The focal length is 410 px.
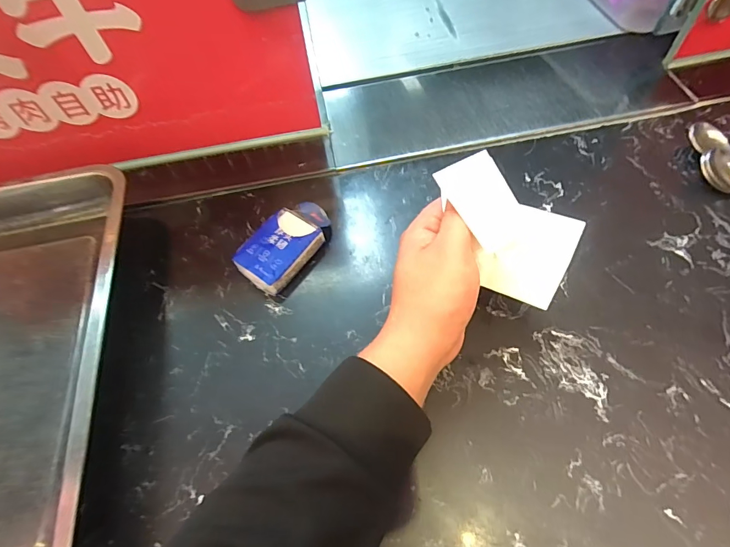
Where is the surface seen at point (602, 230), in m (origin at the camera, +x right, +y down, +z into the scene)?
(0.227, -0.040, 0.394)

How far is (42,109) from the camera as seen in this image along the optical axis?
1.267 ft

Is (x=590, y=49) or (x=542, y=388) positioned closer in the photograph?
(x=542, y=388)

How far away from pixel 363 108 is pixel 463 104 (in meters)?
0.116

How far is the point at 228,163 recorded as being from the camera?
48.3 cm

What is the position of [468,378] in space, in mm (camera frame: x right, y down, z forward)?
(85, 86, 333)

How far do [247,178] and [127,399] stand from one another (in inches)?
11.00

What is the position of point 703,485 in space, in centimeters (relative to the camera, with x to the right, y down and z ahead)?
(23.7, 14.9, 28.3)

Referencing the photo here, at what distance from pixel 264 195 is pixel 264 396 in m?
0.212

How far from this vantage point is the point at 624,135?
45.0 centimetres

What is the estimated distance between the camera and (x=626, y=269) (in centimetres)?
37.1

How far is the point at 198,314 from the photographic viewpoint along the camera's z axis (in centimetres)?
37.3

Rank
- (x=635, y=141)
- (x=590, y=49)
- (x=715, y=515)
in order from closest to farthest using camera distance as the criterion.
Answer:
(x=715, y=515) < (x=635, y=141) < (x=590, y=49)

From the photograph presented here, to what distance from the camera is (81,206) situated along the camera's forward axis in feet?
1.387

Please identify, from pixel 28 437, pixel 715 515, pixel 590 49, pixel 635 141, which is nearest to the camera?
pixel 715 515

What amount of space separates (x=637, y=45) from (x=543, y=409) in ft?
1.557

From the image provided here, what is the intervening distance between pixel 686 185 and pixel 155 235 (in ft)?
1.798

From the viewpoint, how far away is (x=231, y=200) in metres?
0.434

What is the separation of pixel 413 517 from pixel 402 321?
138 mm

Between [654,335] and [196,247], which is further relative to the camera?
[196,247]

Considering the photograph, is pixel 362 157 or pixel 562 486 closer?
pixel 562 486

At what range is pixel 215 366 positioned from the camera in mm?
350

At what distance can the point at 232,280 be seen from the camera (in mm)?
392
